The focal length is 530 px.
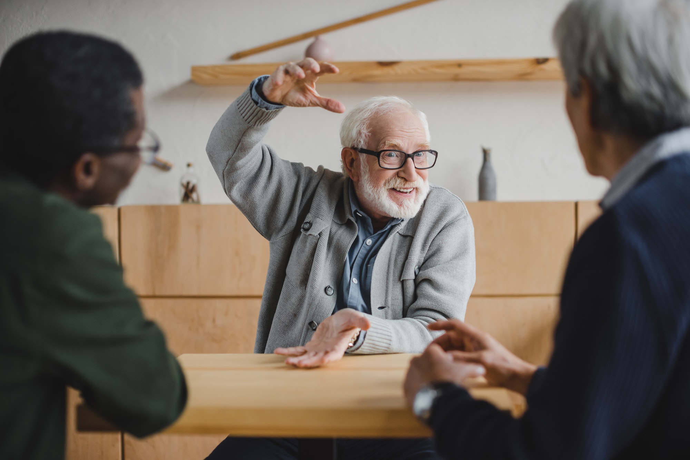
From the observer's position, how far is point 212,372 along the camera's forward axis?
1.02 metres

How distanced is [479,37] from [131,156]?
2749mm

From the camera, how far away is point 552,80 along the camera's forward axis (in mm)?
3082

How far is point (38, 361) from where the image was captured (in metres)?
0.61

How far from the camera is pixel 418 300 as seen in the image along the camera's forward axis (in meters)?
1.50

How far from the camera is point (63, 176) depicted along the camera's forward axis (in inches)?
27.5

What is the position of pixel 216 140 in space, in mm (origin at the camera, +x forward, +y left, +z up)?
(1625, 393, 274)

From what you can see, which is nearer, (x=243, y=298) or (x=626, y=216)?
(x=626, y=216)

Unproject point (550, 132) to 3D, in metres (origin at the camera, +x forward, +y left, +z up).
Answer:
(3.09, -1.20, 0.57)

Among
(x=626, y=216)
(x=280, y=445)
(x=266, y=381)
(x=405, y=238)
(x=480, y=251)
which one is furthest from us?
(x=480, y=251)

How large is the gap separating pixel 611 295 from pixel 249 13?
301cm

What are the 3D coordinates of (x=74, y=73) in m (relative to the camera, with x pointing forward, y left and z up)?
(0.67, 0.34, 0.20)

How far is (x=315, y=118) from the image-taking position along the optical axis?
3141mm

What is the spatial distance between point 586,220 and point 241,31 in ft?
7.19

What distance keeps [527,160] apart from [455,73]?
2.21 feet

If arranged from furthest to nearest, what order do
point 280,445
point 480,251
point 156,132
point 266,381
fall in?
point 156,132, point 480,251, point 280,445, point 266,381

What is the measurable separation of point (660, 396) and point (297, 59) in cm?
289

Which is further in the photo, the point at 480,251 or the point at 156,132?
the point at 156,132

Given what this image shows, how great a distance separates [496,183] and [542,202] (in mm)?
346

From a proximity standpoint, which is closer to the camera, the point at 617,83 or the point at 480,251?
the point at 617,83

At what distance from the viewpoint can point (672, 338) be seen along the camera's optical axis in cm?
56

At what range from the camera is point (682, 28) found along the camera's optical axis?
646 millimetres

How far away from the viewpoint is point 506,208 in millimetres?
2658
